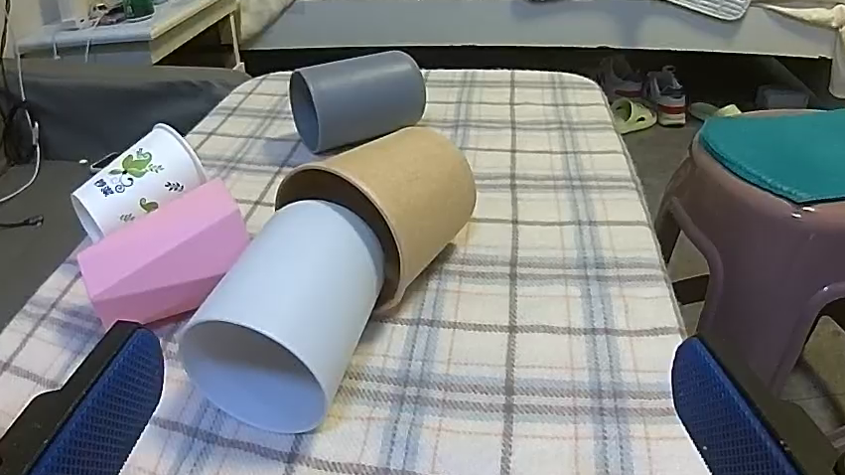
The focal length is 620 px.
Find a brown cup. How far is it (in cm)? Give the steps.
Pixel: (407, 181)
Edges: (342, 153), (441, 251)
Size in the image = √((441 - 342)² + (251 - 153)²) = 139 px
True size ≈ 7.5 cm
Distance = focal length · true size / size in the image = 620 · 7.5 / 139 = 33.5 cm
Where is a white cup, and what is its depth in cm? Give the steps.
Pixel: (258, 352)
Edges: (220, 282), (356, 343)
Size in the image = √((356 - 220)² + (343 - 282)²) = 149 px
True size ≈ 6.4 cm
Distance = focal length · true size / size in the image = 620 · 6.4 / 149 = 26.6 cm
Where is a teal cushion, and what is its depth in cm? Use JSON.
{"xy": [837, 154], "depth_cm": 54.5}
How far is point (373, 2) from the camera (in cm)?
155.2
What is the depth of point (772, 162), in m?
0.54
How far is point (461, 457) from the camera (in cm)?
23.9
